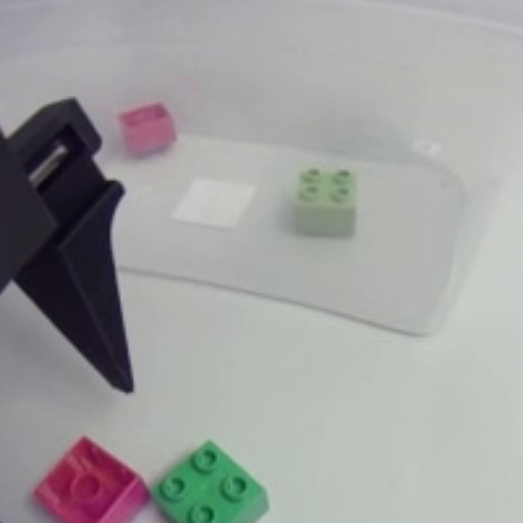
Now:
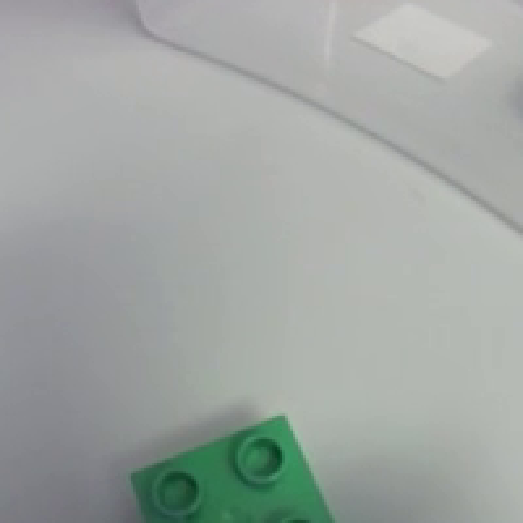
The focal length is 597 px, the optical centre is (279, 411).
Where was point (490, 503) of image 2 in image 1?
[331, 447]
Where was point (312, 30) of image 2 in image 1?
[144, 224]
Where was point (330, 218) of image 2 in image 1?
[197, 340]
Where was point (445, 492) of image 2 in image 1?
[306, 451]
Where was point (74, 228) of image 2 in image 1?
[59, 395]
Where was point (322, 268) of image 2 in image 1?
[203, 368]
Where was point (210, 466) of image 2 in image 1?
[186, 473]
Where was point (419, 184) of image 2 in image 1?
[238, 302]
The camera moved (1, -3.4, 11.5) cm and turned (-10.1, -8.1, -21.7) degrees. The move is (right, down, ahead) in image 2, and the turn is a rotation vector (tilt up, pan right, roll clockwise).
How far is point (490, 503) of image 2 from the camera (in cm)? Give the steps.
Same point in image 1: (331, 447)
Lens distortion: too large to triangulate
Estimated depth ≈ 12.4 cm
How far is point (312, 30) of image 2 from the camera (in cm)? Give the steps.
Same point in image 1: (144, 224)
Lens distortion: too large to triangulate
Estimated depth ≈ 18.5 cm
